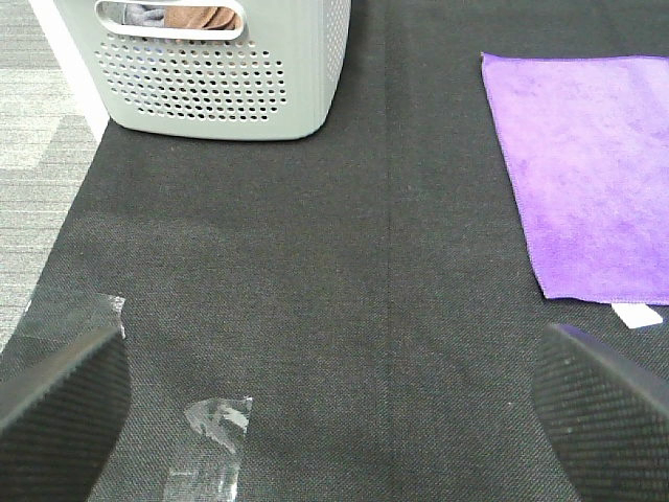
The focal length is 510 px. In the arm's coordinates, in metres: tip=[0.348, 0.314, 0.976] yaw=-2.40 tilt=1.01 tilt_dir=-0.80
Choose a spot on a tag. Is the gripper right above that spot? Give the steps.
Tag: at (638, 313)
Spot straight below the gripper: below the image
Gap right in the image ≈ 0.215 m
Gap up in the image ≈ 0.130 m
Image right, in the arm's axes = (cos(yaw), sin(yaw)) = (cos(-2.40), sin(-2.40)) = (-0.737, -0.675)
Image up, in the arm's axes = (-sin(yaw), cos(yaw)) = (0.675, -0.737)
Move = gap right × image right + gap up × image up = 0.215 × (-0.737, -0.675) + 0.130 × (0.675, -0.737) = (-0.071, -0.241) m
Target = tip + move = (0.348, 0.314) + (-0.071, -0.241) = (0.277, 0.073) m
Distance to move = √((-0.071)² + (-0.241)²) = 0.251 m
Lined up (within 0.02 m)? 0.251 ≥ 0.02, so no
